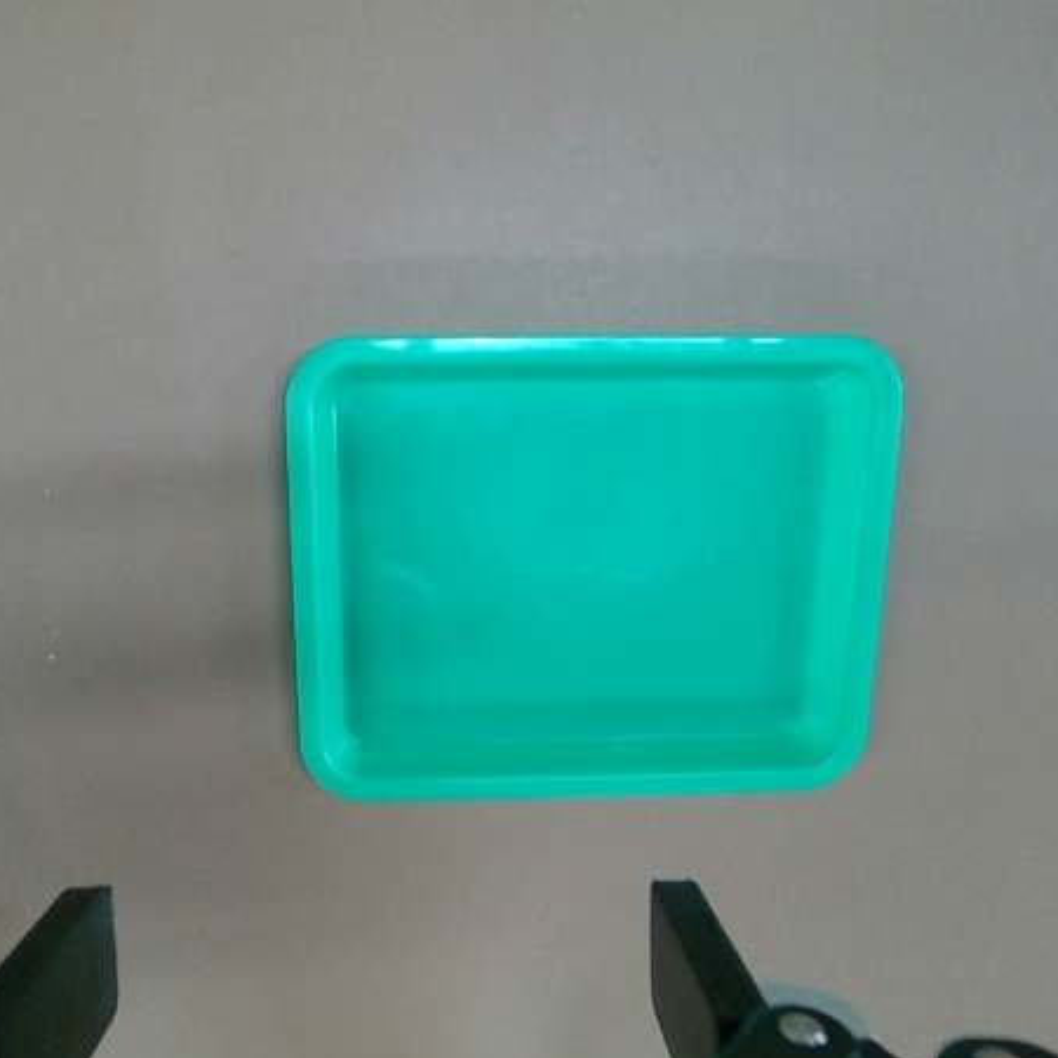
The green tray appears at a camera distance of 53 cm.
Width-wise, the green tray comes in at 34 cm.
